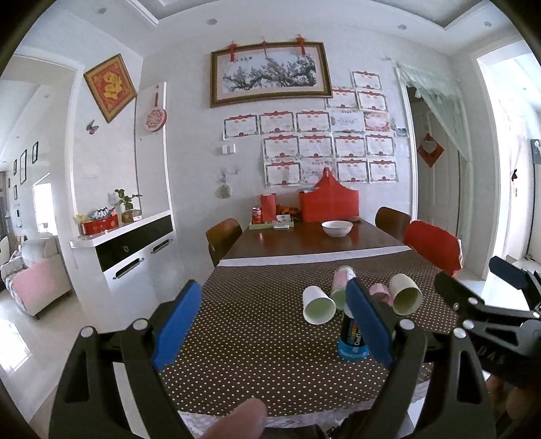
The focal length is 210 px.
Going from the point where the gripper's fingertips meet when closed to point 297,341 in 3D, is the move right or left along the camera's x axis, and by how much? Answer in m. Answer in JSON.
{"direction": "right", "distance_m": 0.053}

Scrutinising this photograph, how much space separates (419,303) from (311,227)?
3.083 feet

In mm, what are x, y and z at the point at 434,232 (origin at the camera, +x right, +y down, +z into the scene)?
(764, 31, 760)

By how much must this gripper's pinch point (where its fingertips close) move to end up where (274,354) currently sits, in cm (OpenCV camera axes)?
(0.5, 22.0, 22.5)

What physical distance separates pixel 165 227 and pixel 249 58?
5.208ft

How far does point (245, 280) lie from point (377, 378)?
51.8cm

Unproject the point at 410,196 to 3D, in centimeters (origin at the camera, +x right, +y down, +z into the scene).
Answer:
(121.5, -26.4, 152.8)

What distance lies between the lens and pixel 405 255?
2.360 ft

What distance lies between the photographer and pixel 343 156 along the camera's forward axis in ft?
4.916

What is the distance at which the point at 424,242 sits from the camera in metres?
0.817

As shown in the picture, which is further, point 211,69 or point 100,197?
point 211,69

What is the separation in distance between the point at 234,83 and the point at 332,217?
51.94 inches

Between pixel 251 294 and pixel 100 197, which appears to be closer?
pixel 251 294

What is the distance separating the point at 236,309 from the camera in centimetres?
51.7

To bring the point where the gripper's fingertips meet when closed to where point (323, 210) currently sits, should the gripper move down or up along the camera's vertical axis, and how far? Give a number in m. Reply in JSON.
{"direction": "up", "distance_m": 0.138}

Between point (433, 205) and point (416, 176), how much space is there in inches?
36.66

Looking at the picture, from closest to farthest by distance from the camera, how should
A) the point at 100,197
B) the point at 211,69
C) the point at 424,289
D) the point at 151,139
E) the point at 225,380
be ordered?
the point at 225,380, the point at 424,289, the point at 100,197, the point at 211,69, the point at 151,139

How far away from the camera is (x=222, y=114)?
1.464 m

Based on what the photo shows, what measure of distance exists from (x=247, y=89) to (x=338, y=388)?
180.4cm

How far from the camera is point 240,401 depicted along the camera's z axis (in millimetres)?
248

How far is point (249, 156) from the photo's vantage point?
1538 millimetres

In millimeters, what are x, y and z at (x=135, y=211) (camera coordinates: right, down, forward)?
(-940, -99, 1204)

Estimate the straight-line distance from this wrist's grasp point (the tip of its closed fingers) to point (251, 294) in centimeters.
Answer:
49.6

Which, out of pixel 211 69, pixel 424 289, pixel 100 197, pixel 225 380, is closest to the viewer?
pixel 225 380

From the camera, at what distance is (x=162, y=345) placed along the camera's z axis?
0.063 meters

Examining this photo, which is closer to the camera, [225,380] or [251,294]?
[225,380]

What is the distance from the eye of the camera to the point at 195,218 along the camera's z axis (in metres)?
1.674
